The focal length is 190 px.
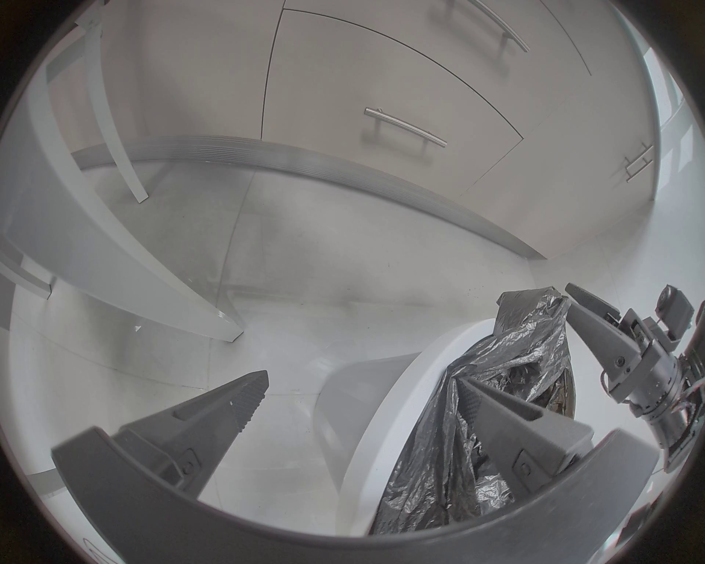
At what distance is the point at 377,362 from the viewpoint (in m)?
0.328

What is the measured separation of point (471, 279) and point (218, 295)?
63.1 centimetres

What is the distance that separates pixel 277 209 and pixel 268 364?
0.975ft

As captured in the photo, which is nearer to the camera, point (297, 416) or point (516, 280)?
point (297, 416)

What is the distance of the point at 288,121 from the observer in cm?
25.0

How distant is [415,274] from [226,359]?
0.416 metres

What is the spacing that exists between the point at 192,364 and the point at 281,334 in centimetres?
15.1

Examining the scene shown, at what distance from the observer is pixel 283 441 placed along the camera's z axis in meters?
0.227

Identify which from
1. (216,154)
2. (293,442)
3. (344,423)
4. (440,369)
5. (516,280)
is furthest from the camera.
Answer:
(516,280)

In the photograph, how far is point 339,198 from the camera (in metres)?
0.439

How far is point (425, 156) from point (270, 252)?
351 millimetres

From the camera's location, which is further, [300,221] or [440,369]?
[300,221]

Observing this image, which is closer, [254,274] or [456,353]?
[456,353]

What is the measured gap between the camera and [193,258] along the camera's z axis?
0.899 ft

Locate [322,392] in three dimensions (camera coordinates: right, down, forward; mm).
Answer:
(-47, 178, 280)

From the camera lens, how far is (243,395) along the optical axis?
7.0 centimetres

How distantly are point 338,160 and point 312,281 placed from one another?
9.59 inches

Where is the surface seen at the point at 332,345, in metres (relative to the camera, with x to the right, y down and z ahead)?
(-0.033, 0.108, 0.314)

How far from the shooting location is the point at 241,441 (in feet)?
0.673

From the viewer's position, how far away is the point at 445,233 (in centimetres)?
54.9

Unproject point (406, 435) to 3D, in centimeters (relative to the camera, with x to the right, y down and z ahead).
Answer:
(2.6, 7.4, 7.4)

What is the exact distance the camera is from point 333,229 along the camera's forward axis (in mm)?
400

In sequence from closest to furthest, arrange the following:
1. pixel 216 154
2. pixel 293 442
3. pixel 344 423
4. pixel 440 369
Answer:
pixel 440 369
pixel 293 442
pixel 344 423
pixel 216 154
